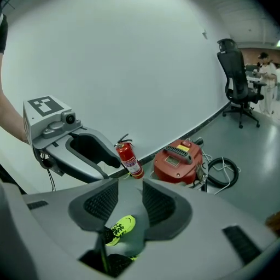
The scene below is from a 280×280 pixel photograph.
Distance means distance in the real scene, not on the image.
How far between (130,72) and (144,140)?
0.59 meters

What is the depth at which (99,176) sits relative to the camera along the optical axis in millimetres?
88

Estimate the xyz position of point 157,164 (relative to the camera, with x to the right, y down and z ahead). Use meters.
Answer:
(0.084, 0.113, 0.378)

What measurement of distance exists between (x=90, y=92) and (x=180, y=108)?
82.5cm

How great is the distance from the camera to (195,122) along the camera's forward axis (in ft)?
3.23

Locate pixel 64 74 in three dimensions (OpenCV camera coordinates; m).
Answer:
(-0.494, -0.453, 0.320)

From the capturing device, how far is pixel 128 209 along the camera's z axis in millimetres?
574

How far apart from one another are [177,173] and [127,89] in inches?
23.88

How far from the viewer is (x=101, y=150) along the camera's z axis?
141 millimetres

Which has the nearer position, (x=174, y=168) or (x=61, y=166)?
(x=61, y=166)

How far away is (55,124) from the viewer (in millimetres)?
92

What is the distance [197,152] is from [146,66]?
0.67 meters

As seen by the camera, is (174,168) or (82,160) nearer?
(82,160)

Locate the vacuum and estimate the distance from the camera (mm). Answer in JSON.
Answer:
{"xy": [178, 160], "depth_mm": 364}

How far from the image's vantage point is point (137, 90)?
22.57 inches

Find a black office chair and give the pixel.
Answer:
(238, 82)

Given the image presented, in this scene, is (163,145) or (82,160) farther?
(163,145)

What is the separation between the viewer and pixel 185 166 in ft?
1.07

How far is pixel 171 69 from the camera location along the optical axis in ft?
1.92
